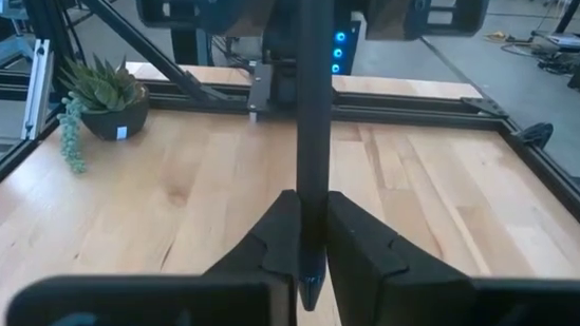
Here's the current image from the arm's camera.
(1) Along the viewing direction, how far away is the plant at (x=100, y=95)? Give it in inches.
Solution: Somewhere near 17.0 inches.
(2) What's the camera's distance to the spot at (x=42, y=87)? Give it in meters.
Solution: Roughly 0.487 meters.
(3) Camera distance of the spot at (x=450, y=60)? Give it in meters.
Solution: Depth: 3.274 meters.
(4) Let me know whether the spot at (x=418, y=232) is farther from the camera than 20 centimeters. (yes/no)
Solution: yes
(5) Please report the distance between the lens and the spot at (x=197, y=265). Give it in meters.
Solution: It's 0.340 meters away.
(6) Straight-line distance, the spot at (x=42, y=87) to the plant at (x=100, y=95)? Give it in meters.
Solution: I'd say 0.135 meters.
